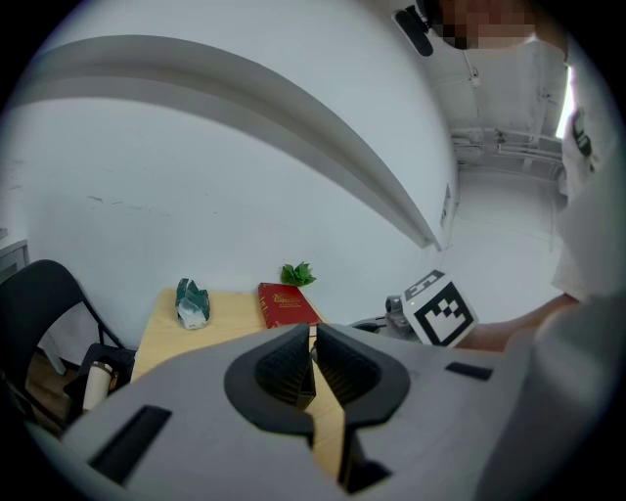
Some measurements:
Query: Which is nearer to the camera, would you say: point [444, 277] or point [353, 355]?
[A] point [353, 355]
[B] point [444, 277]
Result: A
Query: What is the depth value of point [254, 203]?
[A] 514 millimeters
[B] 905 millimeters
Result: A
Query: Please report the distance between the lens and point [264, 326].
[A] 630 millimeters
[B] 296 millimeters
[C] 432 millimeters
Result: C
